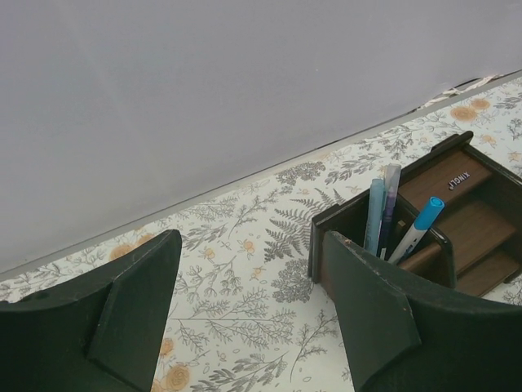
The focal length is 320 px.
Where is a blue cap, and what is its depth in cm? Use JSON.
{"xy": [434, 206], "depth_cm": 25.8}
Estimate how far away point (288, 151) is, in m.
0.56
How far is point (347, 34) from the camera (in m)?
0.45
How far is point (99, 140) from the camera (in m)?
0.43
